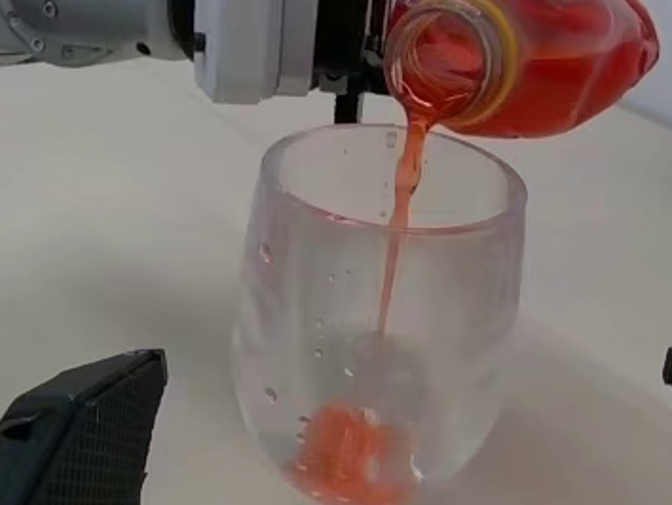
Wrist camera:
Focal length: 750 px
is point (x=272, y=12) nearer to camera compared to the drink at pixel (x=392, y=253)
nope
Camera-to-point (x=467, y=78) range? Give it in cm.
18.8 centimetres
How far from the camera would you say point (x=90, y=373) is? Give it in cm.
8.9 centimetres
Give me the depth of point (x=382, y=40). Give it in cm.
25.9 centimetres
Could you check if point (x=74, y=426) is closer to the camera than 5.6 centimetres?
nope
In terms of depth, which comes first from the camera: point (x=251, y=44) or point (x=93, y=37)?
point (x=251, y=44)
